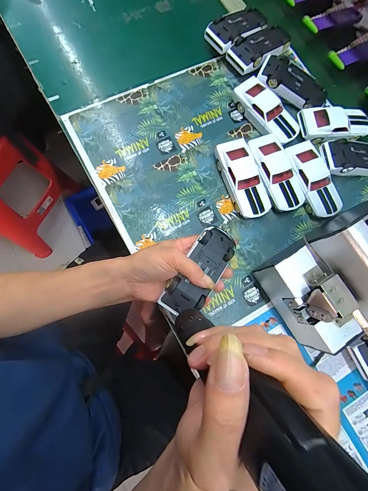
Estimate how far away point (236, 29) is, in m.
0.43
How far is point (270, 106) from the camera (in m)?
0.40
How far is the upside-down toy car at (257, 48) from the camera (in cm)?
44.5
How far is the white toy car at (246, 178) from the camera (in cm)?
38.8
